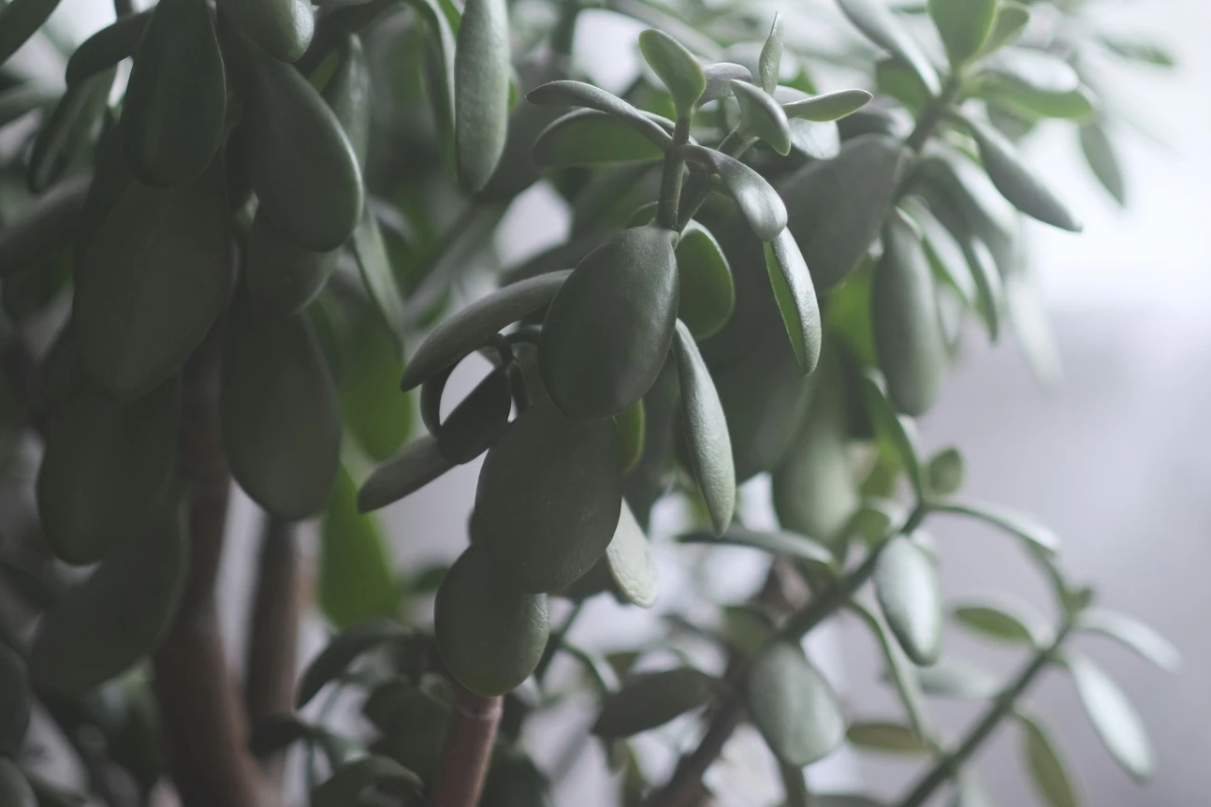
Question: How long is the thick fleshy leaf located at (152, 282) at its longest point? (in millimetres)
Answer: Somewhere around 45 mm.

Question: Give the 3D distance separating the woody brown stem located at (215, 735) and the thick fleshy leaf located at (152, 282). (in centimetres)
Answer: I'd say 14.2 cm.

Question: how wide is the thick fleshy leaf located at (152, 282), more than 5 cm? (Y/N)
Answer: N

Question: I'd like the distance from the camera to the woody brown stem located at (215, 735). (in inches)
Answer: It's 24.8 in away.

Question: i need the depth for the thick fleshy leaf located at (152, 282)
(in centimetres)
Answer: I'd estimate 53.0 cm.

